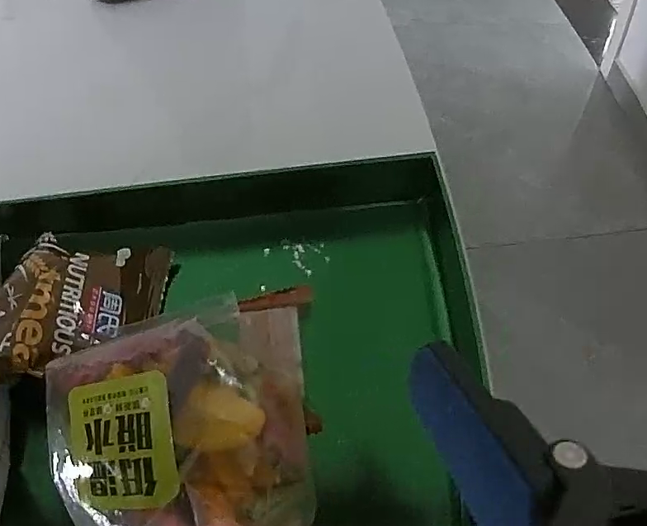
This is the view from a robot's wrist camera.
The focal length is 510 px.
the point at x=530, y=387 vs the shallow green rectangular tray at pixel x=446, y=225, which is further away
The point at x=530, y=387
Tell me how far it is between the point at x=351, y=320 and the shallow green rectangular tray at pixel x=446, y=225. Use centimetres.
5.7 centimetres
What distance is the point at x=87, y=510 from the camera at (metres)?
0.136 metres
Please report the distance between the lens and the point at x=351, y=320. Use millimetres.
220 millimetres
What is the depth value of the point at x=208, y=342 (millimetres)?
141 millimetres
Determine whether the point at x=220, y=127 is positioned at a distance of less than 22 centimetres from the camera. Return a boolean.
False
